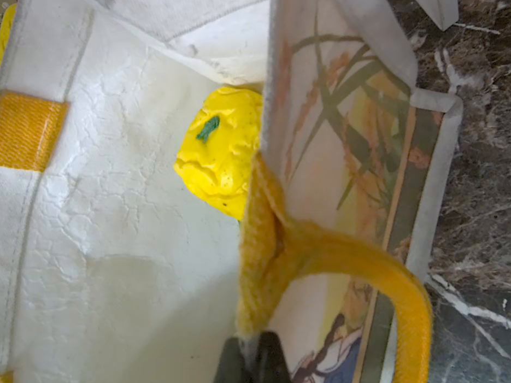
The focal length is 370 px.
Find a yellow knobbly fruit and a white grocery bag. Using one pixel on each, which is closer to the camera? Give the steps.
Yellow knobbly fruit: pixel (219, 155), depth ~ 17.4 cm
White grocery bag: pixel (126, 218), depth ~ 24.4 cm
Comparison: 17.4 < 24.4
Closer to the camera: yellow knobbly fruit
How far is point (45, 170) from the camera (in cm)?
20.5
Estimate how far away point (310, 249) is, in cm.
9.1
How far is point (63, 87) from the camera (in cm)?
18.9
